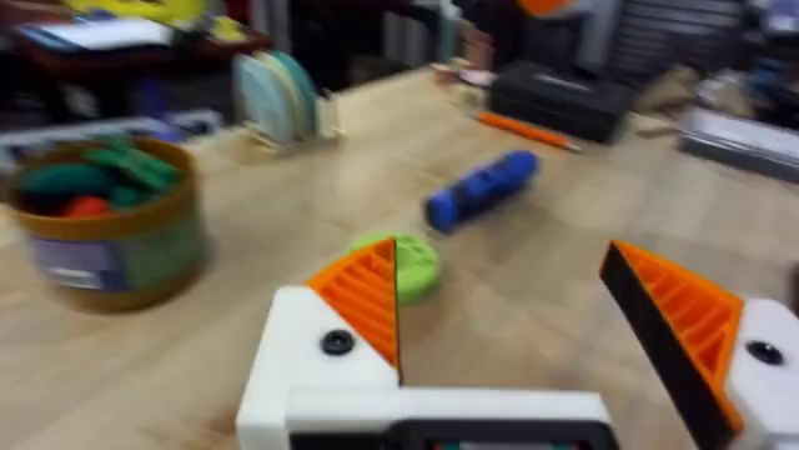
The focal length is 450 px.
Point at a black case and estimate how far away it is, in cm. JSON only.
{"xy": [578, 106], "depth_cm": 74.4}
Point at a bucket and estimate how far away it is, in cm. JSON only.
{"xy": [117, 258], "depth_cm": 34.4}
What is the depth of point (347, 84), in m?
2.74
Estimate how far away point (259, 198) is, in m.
0.54
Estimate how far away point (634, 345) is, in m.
0.39
